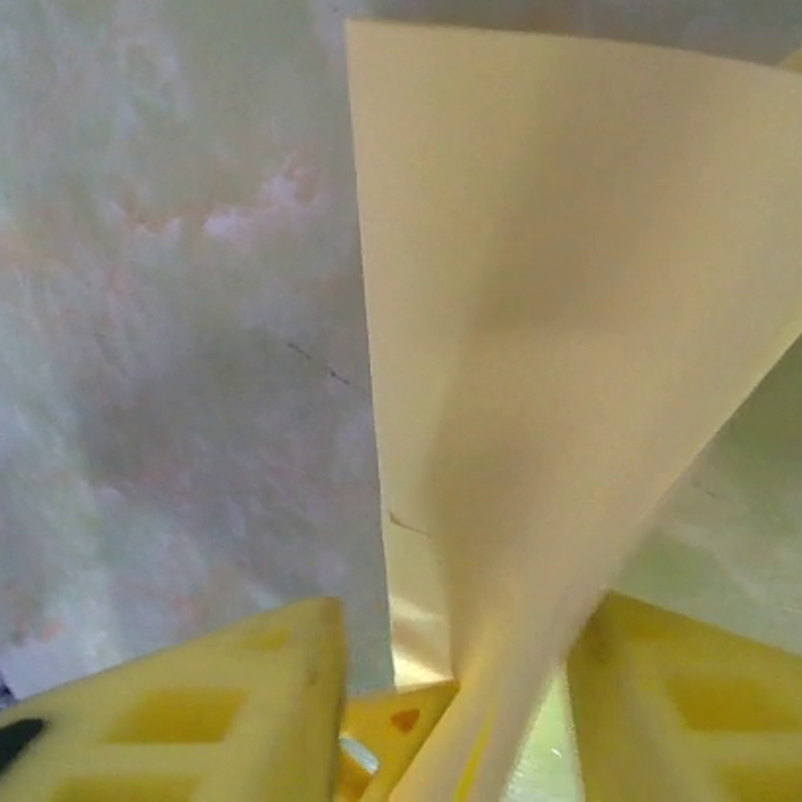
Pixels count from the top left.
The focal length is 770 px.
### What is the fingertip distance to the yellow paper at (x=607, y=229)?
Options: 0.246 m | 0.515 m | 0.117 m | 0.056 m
0.056 m

